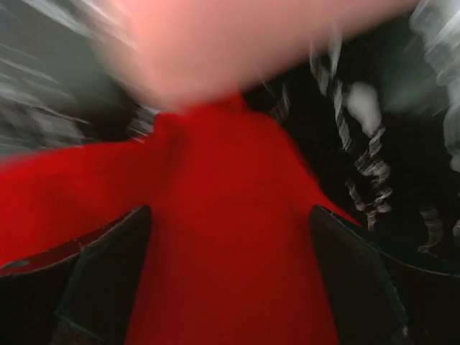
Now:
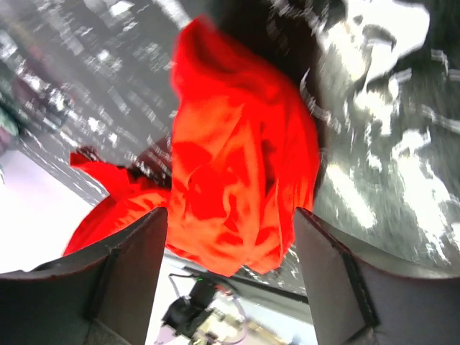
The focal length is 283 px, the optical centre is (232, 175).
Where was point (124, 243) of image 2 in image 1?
on the gripper
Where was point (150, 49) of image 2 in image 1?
hidden
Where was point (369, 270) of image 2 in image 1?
on the gripper
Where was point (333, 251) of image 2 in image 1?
on the gripper
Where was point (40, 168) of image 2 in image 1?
out of view
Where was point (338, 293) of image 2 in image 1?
on the gripper
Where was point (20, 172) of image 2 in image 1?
out of view
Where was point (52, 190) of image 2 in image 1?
out of view
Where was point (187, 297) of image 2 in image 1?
out of view
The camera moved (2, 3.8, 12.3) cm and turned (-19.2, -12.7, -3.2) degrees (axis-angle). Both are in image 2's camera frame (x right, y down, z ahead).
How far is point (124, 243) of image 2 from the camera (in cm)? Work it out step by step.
Same point in image 1: it moves with the camera, so can't triangulate
Depth by eye ≈ 9.4 cm
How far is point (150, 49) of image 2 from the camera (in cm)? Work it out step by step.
Same point in image 1: hidden, so can't triangulate
Depth by eye ≈ 18.6 cm
